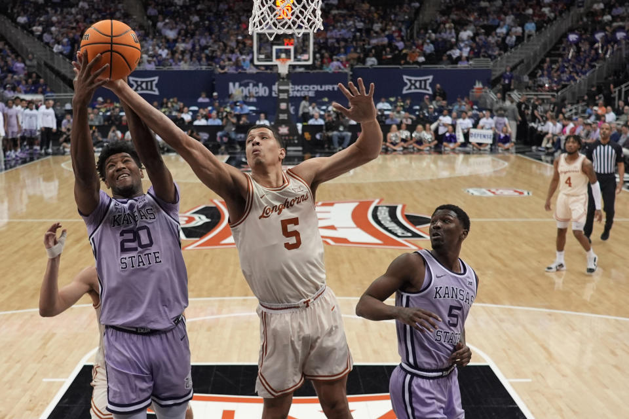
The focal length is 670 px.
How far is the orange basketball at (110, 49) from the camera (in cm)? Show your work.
Opposite edges: (79, 49), (140, 49)
Physical size: about 30.3 cm
Size in pixels = 140 - 79 = 61 px
Distance from the camera = focal length * physical size / size in pixels = 670 * 30.3 / 61 = 332.8 cm
